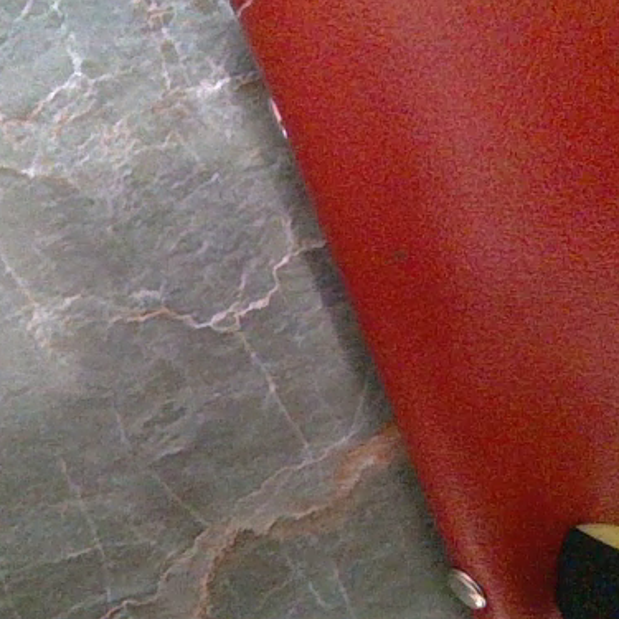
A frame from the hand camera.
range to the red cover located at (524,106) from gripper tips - 0.071 m
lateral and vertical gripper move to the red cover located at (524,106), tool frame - 0.033 m right, 0.061 m up
